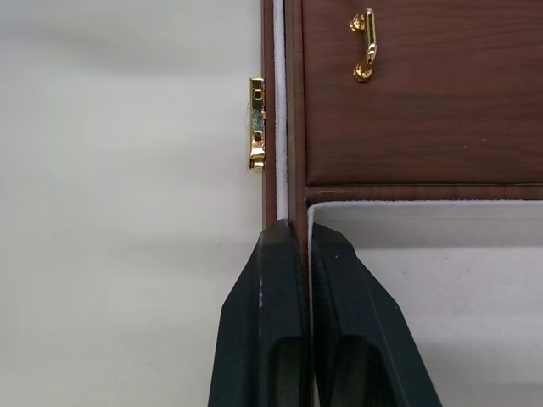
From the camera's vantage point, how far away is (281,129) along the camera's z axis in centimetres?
10.3

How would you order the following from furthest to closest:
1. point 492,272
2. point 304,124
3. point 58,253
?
point 58,253 → point 492,272 → point 304,124

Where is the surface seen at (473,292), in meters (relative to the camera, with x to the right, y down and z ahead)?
(0.066, 0.029, 0.106)

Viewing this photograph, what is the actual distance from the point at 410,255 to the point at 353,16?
7.2cm

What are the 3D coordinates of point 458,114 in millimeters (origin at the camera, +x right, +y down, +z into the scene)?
(50, -24, 88)

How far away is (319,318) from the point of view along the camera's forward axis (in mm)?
67

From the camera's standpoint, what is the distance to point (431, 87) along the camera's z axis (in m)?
0.088

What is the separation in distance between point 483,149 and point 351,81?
3.8 cm

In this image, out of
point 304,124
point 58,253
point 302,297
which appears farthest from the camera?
point 58,253

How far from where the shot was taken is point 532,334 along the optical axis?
10.3 centimetres

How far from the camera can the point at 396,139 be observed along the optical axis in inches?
3.34

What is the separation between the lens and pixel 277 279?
66 millimetres

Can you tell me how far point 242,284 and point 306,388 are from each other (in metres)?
0.023

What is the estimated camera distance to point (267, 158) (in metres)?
0.111

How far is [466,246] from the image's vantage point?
0.104 meters

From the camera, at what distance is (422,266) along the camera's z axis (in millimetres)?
105

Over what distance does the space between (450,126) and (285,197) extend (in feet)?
0.157

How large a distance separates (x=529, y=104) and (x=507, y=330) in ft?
0.227

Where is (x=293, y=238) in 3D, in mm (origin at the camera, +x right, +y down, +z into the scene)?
(5, 8, 78)

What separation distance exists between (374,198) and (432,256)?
41 millimetres

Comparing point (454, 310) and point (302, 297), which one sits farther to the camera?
point (454, 310)

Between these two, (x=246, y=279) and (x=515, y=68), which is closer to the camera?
(x=246, y=279)
